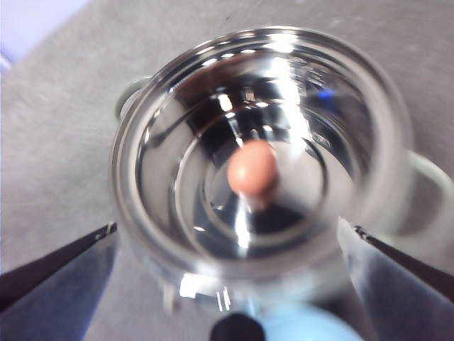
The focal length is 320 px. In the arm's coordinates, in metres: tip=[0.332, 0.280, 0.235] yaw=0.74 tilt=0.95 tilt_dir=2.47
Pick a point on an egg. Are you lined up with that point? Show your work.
Egg: pixel (252, 169)
Going straight down, the gripper lands at: (258, 277)
Gap right in the image ~ -0.008 m
Gap up in the image ~ 0.104 m
Image right, in the arm's axes = (cos(yaw), sin(yaw)) = (cos(0.74), sin(0.74)) = (0.738, 0.674)
Image up, in the arm's axes = (-sin(yaw), cos(yaw)) = (-0.674, 0.738)
Move = gap right * image right + gap up * image up = -0.008 * (0.738, 0.674) + 0.104 * (-0.674, 0.738) = (-0.076, 0.071) m
New position = tip + move = (0.332, 0.280) + (-0.076, 0.071) = (0.256, 0.351) m
Distance to move = sqrt((-0.076)**2 + 0.071**2) = 0.104 m
Lined up (within 0.02 m)? 0.104 >= 0.02, so no
